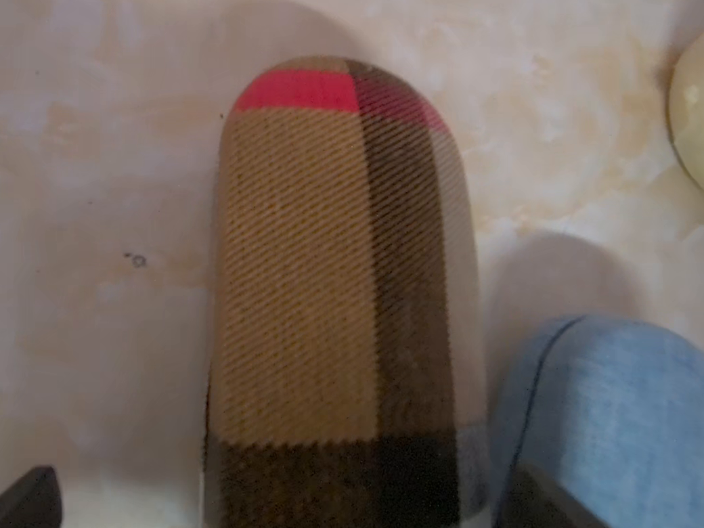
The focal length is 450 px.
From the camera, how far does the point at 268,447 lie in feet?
0.267

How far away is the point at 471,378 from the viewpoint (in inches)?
4.00

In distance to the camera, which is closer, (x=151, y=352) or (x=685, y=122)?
(x=151, y=352)

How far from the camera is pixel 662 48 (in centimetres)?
18.6

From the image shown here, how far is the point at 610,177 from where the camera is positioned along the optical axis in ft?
0.569

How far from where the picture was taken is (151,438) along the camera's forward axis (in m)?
0.108

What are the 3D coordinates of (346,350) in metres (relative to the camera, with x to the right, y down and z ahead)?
(-0.002, 0.015, 0.086)

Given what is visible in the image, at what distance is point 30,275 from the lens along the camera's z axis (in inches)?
3.80

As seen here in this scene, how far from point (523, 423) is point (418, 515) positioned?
0.051m

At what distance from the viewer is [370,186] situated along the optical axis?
3.55 inches

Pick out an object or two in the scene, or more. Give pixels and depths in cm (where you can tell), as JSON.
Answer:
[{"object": "plaid glasses case", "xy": [332, 288]}, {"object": "blue case", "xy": [623, 427], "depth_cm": 12.5}]

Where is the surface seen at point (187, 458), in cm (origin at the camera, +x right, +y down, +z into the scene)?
(-4.1, 4.5, 11.2)

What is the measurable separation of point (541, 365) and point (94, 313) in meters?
0.116

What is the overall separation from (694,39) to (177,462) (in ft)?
0.754

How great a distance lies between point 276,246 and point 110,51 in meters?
0.069

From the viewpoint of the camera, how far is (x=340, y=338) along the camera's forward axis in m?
0.085

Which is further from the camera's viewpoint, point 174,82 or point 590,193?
point 590,193

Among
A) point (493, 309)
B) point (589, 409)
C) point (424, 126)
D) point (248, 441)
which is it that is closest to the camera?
point (248, 441)
